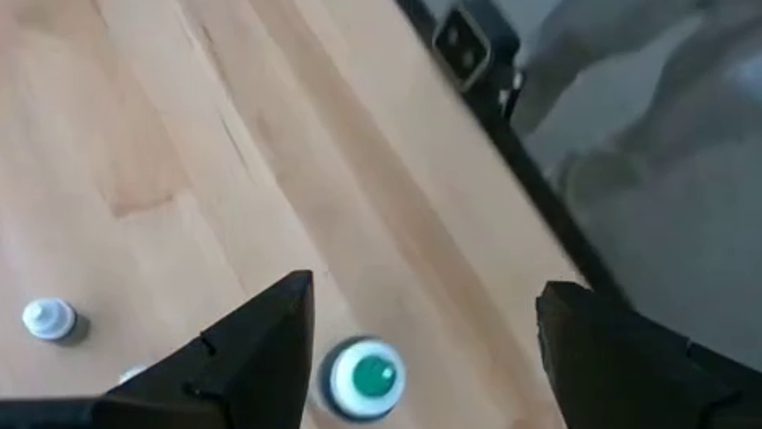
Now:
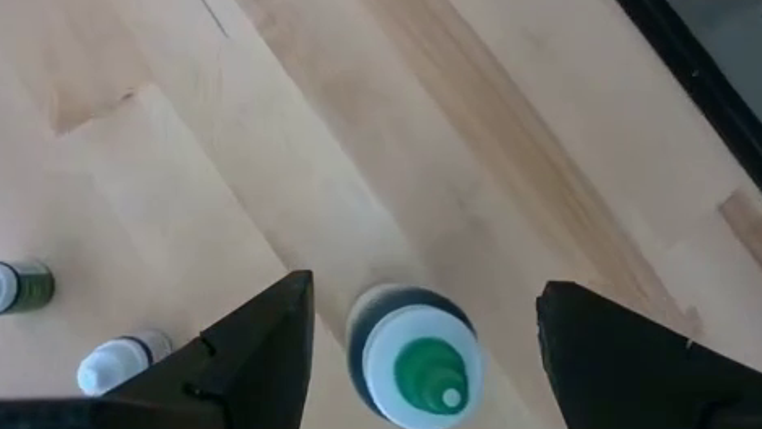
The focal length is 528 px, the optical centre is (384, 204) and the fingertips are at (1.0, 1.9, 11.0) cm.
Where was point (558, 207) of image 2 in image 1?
[467, 311]
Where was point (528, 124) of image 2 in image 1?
[451, 253]
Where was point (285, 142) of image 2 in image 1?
[278, 243]
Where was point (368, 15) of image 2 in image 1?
[346, 165]
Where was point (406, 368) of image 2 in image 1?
[359, 376]
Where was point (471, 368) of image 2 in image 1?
[397, 383]
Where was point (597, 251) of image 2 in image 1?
[493, 345]
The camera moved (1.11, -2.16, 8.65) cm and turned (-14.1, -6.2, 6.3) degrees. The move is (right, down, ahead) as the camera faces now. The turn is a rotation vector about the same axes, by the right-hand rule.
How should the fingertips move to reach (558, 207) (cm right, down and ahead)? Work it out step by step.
Same point in image 1: (467, 311)
Lens distortion: small
Without the rotation = (467, 311) rotated by (14.1, 6.2, -6.3) degrees = (529, 168)
Disparity in y = 168 − 207 = -39 px
Pixels from centre = 168 − 204 = -36 px
Depth = (focal length × move down − pixels from centre × move ahead) / disparity = (528 × (-2.16) − (-36) × 8.65) / (-39) = (-1140.48 − (-311.4)) / (-39) = -829.08 / (-39) = 21.3 cm
Right of the camera = (x − centre x) × depth / focal length = (558 − 384) × 21.3 / 528 = 7.0 cm
Down from the camera = (y − centre y) × depth / focal length = (207 − 204) × 21.3 / 528 = 0.1 cm
From the fingertips = (right, down, depth) − fingertips = (7.0, 0.1, 21.3) − (1.0, 1.9, 11.0) = (6.0, -1.8, 10.3) cm
Is that point where the fingertips would close? no
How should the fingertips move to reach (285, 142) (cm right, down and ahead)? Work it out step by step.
Same point in image 1: (278, 243)
Lens distortion: small
Without the rotation = (278, 243) rotated by (14.1, 6.2, -6.3) degrees = (334, 121)
Disparity in x = 334 − 285 = 49 px
Pixels from centre = 334 − 384 = -50 px
Depth = (focal length × move right − pixels from centre × move ahead) / disparity = (528 × 1.11 − (-50) × 8.65) / 49 = (586.08 − (-432.5)) / 49 = 1018.58 / 49 = 20.8 cm
Right of the camera = (x − centre x) × depth / focal length = (285 − 384) × 20.8 / 528 = -3.9 cm
Down from the camera = (y − centre y) × depth / focal length = (142 − 204) × 20.8 / 528 = -2.4 cm
From the fingertips = (right, down, depth) − fingertips = (-3.9, -2.4, 20.8) − (1.0, 1.9, 11.0) = (-4.9, -4.3, 9.8) cm
Is that point where the fingertips would close? no
